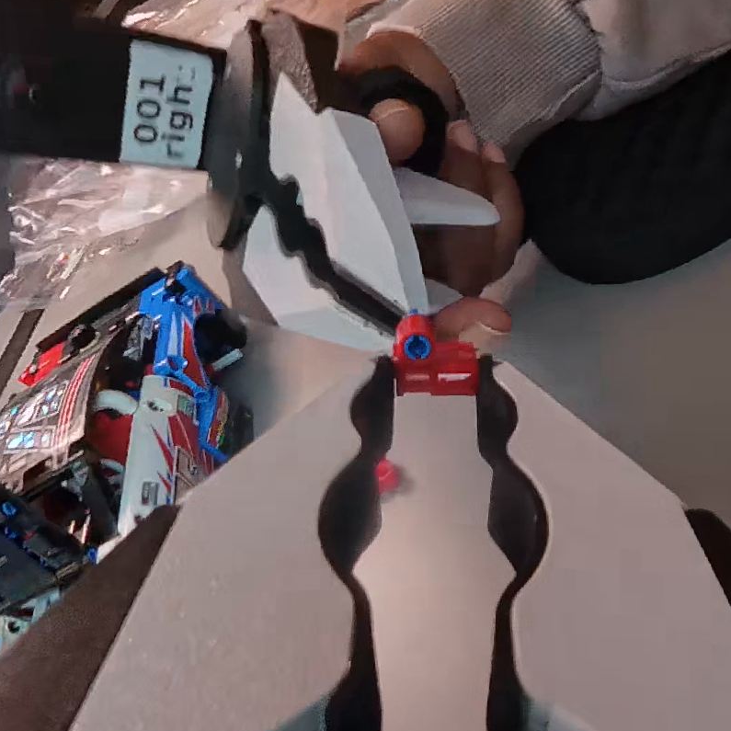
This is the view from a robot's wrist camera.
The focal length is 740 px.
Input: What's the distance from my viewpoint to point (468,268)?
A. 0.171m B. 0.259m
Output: B.
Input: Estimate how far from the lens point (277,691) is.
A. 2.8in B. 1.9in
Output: A.
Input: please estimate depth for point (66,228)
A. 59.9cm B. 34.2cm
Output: A.
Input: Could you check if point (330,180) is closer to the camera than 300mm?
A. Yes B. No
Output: A.
